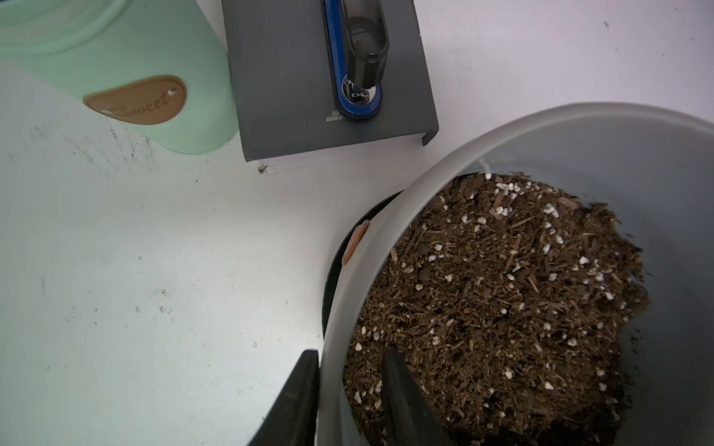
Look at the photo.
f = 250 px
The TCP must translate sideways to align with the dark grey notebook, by 7 cm left.
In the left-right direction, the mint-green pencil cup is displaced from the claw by 13 cm left.
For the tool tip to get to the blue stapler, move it 0 cm right, 10 cm up and 13 cm forward.
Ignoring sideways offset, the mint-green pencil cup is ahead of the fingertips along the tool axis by 10 cm.
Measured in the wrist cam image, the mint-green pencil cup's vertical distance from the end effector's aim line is 9 cm up.
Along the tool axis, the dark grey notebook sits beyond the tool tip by 19 cm.
